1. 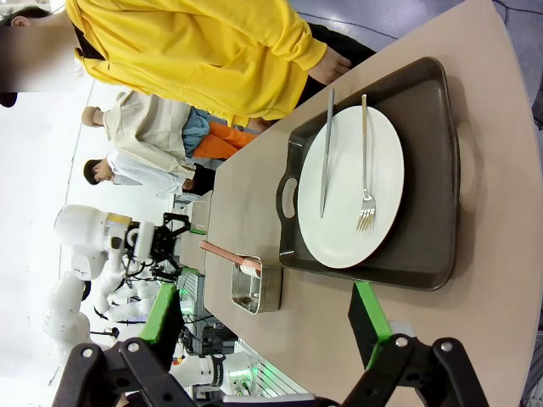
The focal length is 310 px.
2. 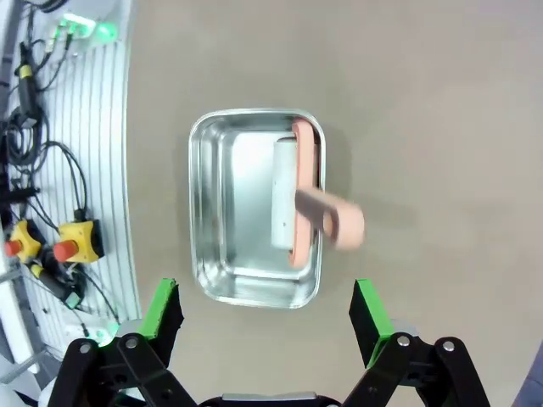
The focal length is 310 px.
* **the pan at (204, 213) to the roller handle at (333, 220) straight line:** 18.1 cm.
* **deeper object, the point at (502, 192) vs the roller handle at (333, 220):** The point at (502, 192).
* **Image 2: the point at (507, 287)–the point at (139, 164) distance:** 48.7 cm.
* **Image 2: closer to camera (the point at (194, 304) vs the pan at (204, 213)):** The pan at (204, 213).
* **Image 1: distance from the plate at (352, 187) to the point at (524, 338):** 33.2 cm.
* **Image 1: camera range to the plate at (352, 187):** 47.2 cm.
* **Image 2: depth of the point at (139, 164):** 35.7 cm.
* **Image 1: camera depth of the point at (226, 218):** 108.5 cm.
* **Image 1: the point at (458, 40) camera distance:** 31.6 cm.
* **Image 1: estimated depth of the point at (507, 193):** 25.6 cm.
